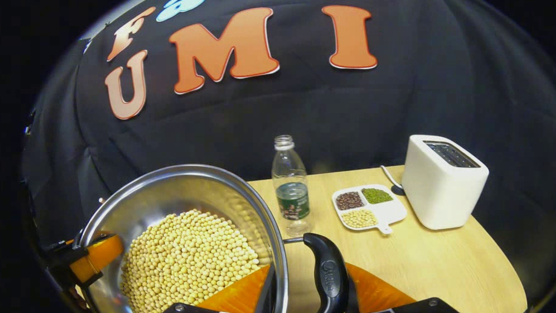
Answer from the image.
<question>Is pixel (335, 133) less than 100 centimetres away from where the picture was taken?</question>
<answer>yes</answer>
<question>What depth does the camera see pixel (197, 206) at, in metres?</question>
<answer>~0.239 metres</answer>
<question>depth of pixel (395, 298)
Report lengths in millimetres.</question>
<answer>~61 millimetres</answer>
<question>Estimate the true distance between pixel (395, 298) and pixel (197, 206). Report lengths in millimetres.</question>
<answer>~243 millimetres</answer>
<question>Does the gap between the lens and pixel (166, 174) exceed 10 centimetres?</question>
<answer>yes</answer>
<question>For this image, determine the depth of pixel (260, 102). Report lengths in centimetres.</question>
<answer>~61.4 centimetres</answer>
